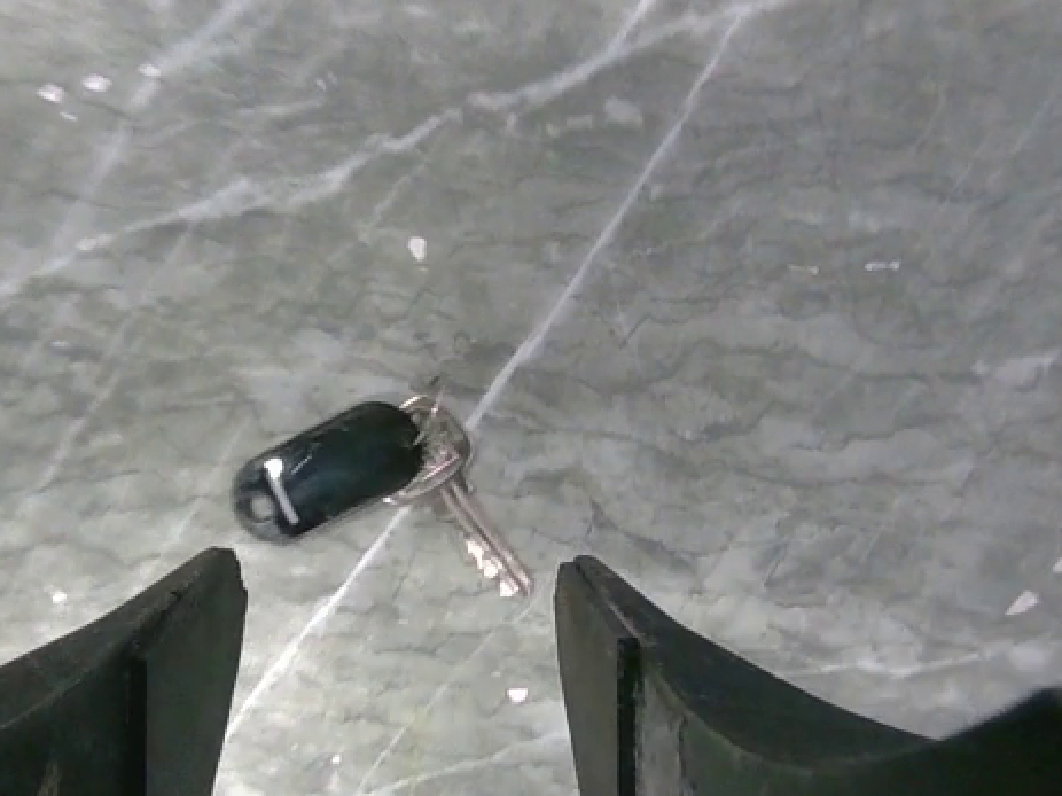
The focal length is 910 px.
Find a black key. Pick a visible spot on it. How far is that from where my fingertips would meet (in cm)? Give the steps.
Where the fingertips would meet: at (415, 563), depth ≈ 14.9 cm
Black key: at (358, 457), depth ≈ 21.0 cm
Ahead = object depth - fingertip depth = 21.0 - 14.9 = 6.1 cm
Right of the fingertips ≈ -1.4 cm
Down from the fingertips ≈ -1.8 cm
Straight-line distance = sqrt(ahead^2 + right^2 + down^2) = sqrt(6.1^2 + (-1.4)^2 + (-1.8)^2) = 6.5 cm
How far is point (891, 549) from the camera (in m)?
0.206
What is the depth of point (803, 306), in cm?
20.2
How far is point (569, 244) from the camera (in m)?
0.204
